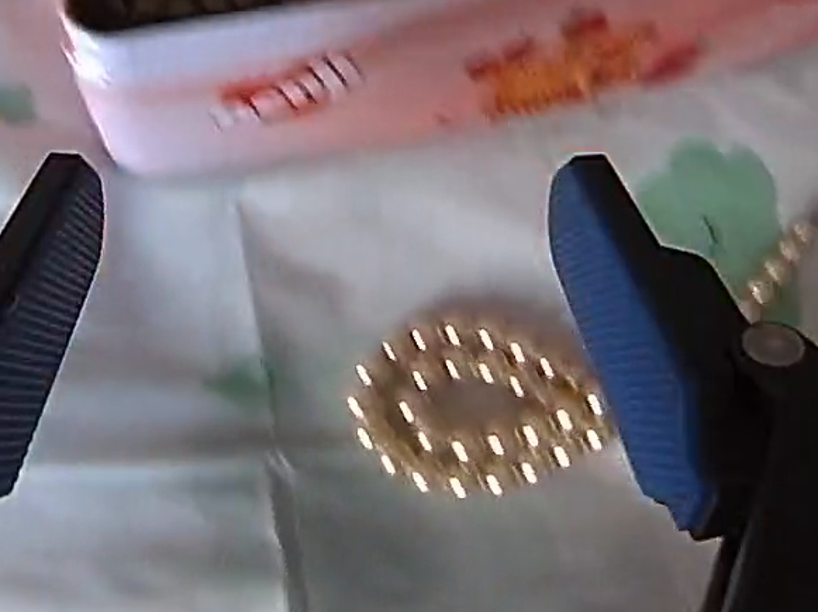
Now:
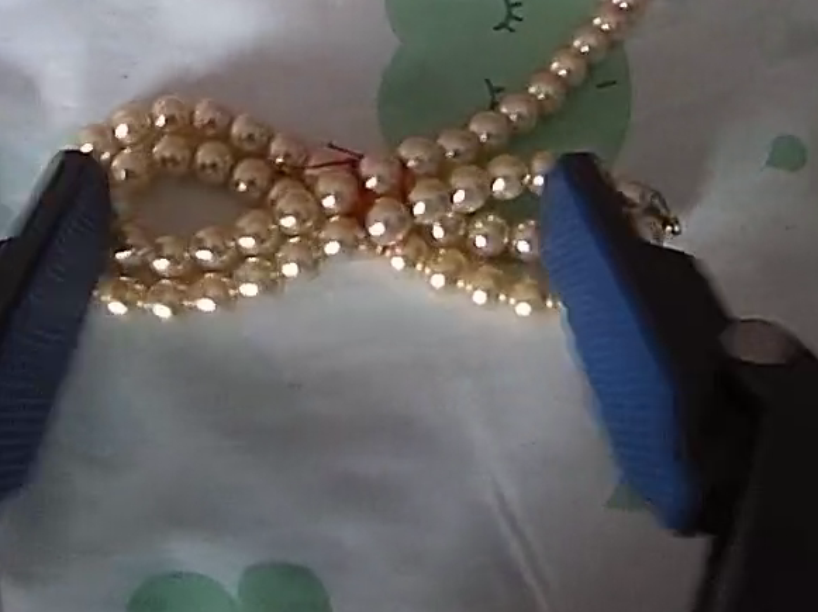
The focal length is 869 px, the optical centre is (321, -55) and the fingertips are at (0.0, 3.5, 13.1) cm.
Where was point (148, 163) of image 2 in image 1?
[441, 369]
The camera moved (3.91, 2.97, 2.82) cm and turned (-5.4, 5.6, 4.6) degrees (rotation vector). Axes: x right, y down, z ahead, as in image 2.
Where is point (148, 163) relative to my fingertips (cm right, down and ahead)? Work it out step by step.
Match in image 1: (441, 369)
Lens distortion: too large to triangulate
Estimated depth ≈ 12.7 cm
Right of the camera = (x - centre x) · depth / focal length = (148 - 321) · 12.7 / 869 = -2.5 cm
Down from the camera = (y - centre y) · depth / focal length = (163 - (-55)) · 12.7 / 869 = 3.2 cm
From the fingertips = (right, down, depth) - fingertips = (-2.5, 3.2, 12.7) - (0.0, 3.5, 13.1) = (-2.5, -0.3, -0.4) cm
Would the fingertips close on that exact spot? maybe
